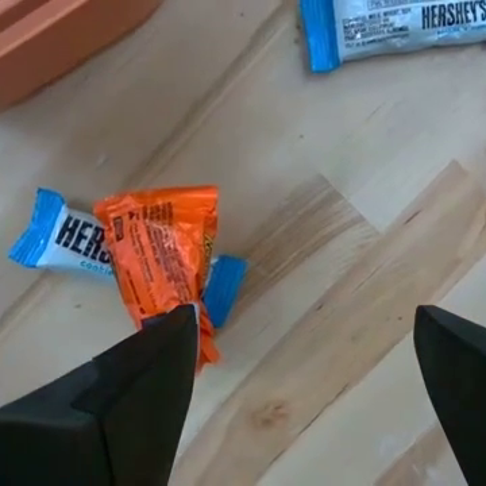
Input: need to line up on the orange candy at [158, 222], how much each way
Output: left: 2.0 inches, up: 0.3 inches
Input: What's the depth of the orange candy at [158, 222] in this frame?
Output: approx. 6.5 inches
